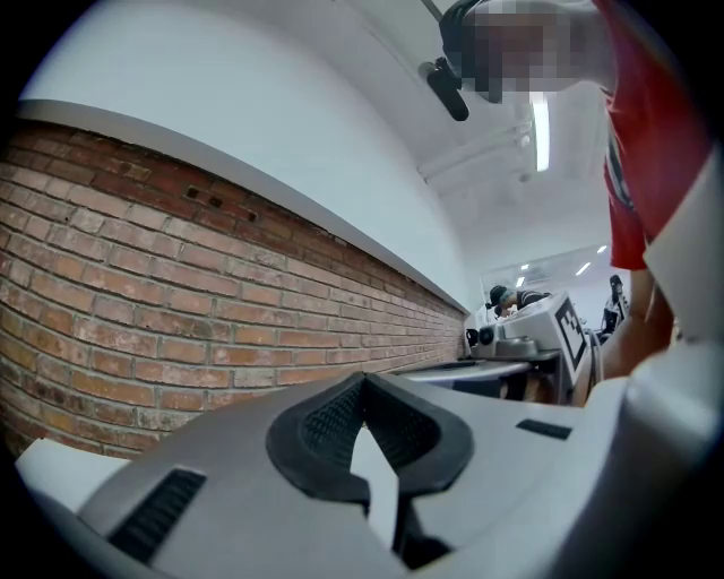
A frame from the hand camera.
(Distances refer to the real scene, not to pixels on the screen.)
Euclidean distance the spot at pixel (387, 288) to the spot at pixel (244, 228): 2.5 feet
more distant of the spot at pixel (492, 149) / the spot at pixel (244, 228): the spot at pixel (492, 149)
sensor-to-spot at pixel (464, 247) distance: 9.7 feet
